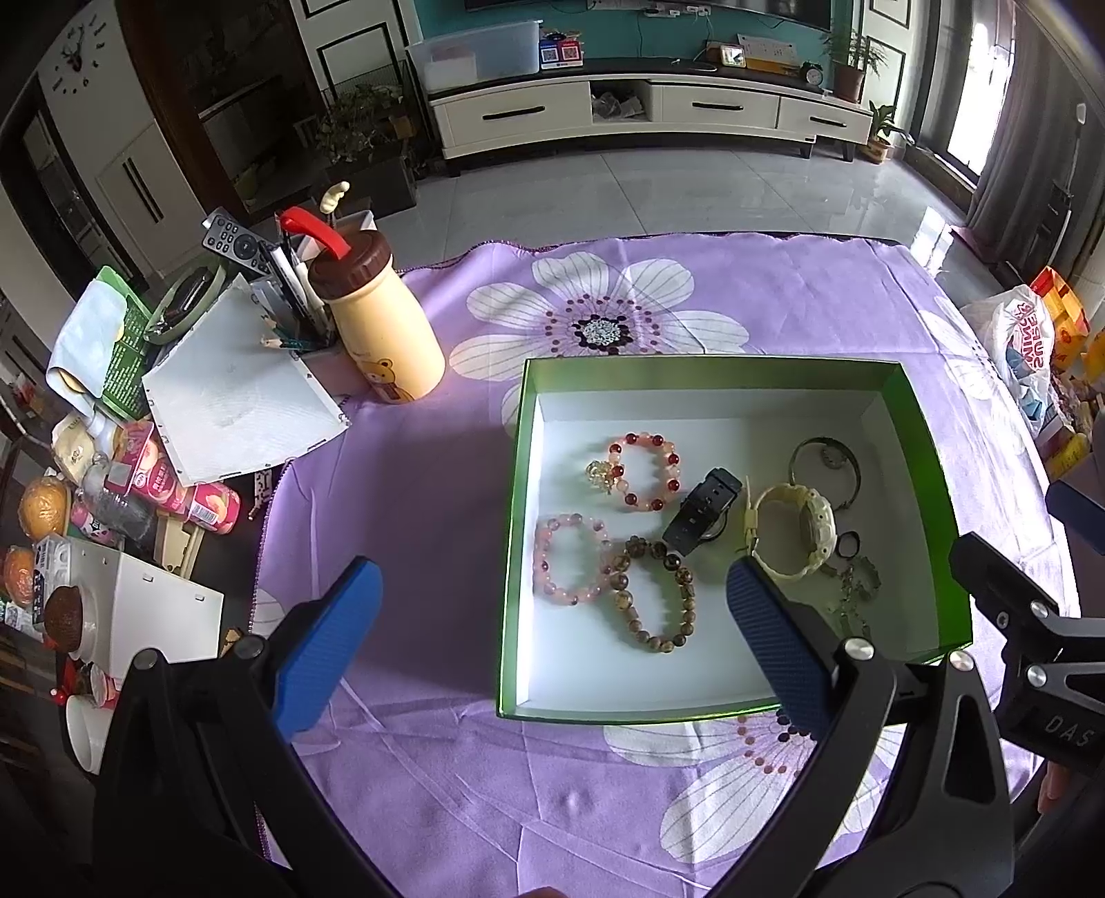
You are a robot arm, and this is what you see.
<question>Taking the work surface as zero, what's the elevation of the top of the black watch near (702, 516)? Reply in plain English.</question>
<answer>The top of the black watch near (702, 516) is 0.065 meters above the work surface.</answer>
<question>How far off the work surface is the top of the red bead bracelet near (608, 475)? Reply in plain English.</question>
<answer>The top of the red bead bracelet near (608, 475) is 0.020 meters above the work surface.</answer>
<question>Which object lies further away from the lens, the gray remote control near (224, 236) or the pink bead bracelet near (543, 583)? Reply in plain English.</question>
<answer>Checking the gray remote control near (224, 236) against the pink bead bracelet near (543, 583), the farther from the camera turns out to be the gray remote control.</answer>
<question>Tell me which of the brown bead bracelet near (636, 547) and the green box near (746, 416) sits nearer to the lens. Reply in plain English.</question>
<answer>Between the brown bead bracelet near (636, 547) and the green box near (746, 416), the one more in the foreground is the brown bead bracelet.</answer>
